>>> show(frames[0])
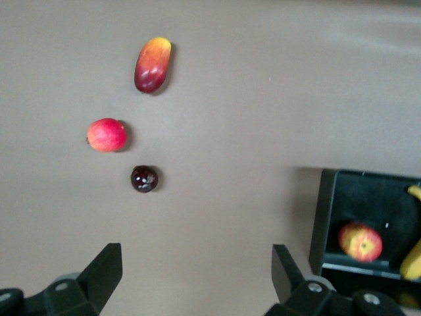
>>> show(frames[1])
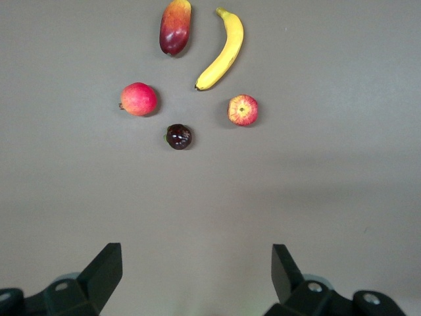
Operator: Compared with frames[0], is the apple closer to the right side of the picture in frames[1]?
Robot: no
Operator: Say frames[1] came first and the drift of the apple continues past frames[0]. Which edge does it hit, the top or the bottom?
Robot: the bottom
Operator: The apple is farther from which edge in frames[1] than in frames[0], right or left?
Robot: right
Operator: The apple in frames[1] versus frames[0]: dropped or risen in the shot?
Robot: risen
